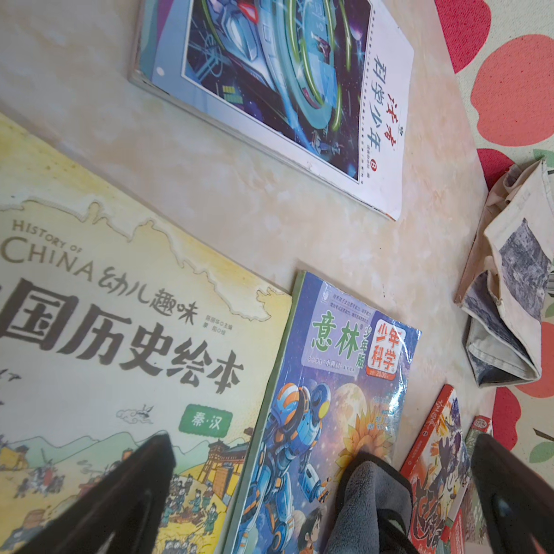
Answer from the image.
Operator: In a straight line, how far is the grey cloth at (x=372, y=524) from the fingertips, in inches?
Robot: 9.1 inches.
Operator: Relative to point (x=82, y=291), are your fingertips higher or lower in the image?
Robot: Lower.
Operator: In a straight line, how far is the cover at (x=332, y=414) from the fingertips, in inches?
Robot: 7.2 inches.
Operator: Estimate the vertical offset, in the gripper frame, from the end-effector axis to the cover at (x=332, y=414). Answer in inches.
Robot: Down: 5.3 inches.
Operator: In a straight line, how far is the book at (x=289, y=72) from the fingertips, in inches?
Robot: 8.7 inches.
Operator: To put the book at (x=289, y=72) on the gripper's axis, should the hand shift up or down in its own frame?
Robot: Up.
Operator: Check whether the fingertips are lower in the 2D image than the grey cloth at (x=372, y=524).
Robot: No.
